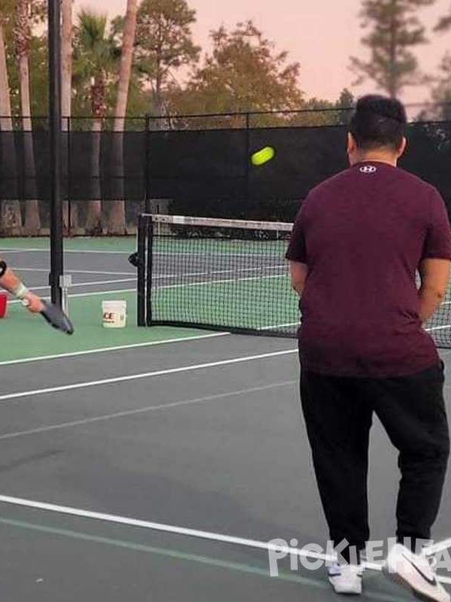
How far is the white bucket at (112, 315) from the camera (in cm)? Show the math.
Edges: (113, 300), (113, 328)
Physical size ≈ 26.9 cm
Size in the image = 328 - 300 = 28 px
Focal length ≈ 1350 px
Depth = focal length * physical size / size in the image = 1350 * 26.9 / 28 = 1297.0 cm
